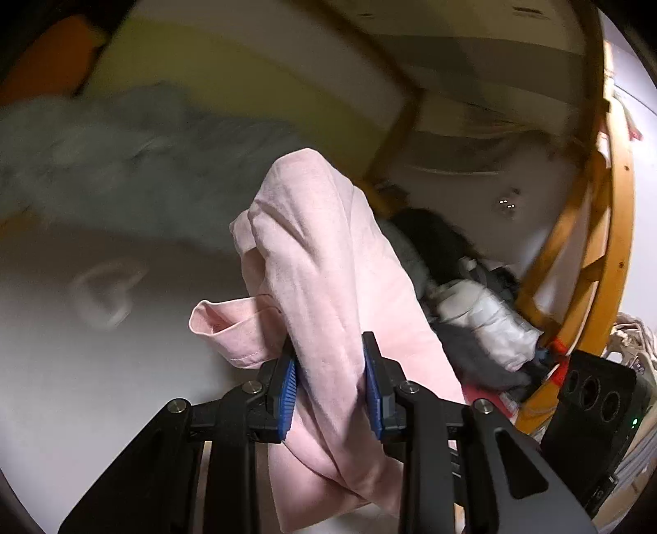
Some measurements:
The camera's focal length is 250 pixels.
- Is the point at (439, 365) less than 9 cm from the camera?
- no
- What's the camera depth reading for the point at (477, 86)?
- approx. 64.0 cm
- I need the actual distance from the point at (439, 365) to the point at (360, 422), not the on-screen one.
- approx. 6.5 cm
- Checking: how far is the point at (366, 147) from my camera right now?
- approx. 124.3 cm
